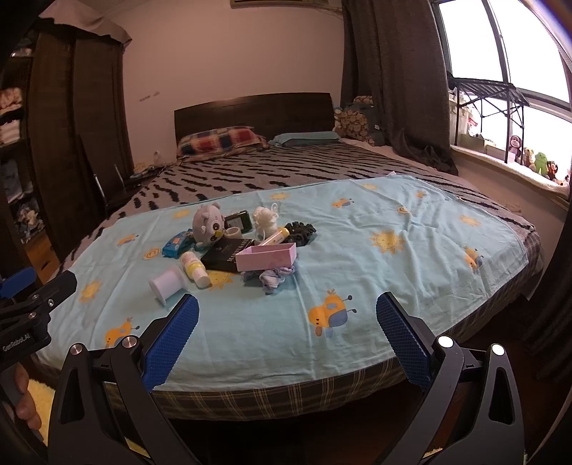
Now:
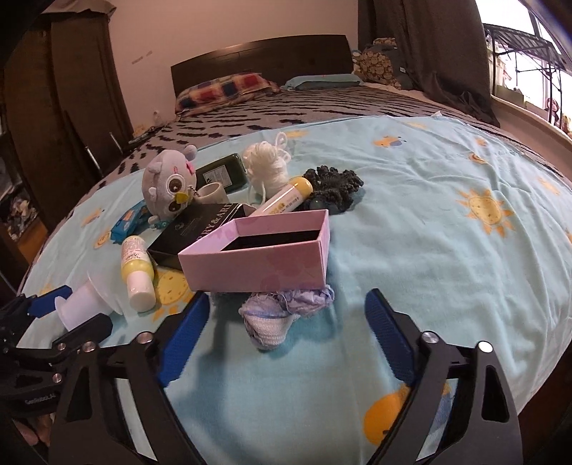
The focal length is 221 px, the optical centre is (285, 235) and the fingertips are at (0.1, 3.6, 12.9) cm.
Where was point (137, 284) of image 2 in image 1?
[201, 273]
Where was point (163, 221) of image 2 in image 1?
[204, 246]
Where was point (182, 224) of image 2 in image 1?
[220, 247]
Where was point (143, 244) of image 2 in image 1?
[197, 256]
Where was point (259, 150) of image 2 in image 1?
[263, 212]
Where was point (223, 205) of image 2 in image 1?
[242, 239]
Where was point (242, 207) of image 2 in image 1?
[253, 241]
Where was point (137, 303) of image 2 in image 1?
[200, 282]
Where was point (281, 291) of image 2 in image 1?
[276, 267]
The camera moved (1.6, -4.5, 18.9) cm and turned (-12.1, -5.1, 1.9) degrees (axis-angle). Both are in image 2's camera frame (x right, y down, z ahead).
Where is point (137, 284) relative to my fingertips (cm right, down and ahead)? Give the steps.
In image 1: (201, 273)
Lens distortion: too large to triangulate
Estimated depth ≈ 13.6 cm
Right of the camera ≈ -11.2 cm
Down from the camera ≈ 3.7 cm
From the fingertips = (right, down, depth) - fingertips = (-11.2, 3.7, 13.6) - (0.1, 3.6, 12.9) = (-11.3, 0.1, 0.7) cm
Between the fingers? no
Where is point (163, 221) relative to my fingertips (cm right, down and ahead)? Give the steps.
In image 1: (204, 246)
Lens distortion: too large to triangulate
Estimated depth ≈ 21.3 cm
Right of the camera ≈ -13.1 cm
Down from the camera ≈ -1.5 cm
From the fingertips = (right, down, depth) - fingertips = (-13.1, -1.5, 21.3) - (0.1, 3.6, 12.9) = (-13.2, -5.1, 8.4) cm
Between the fingers? no
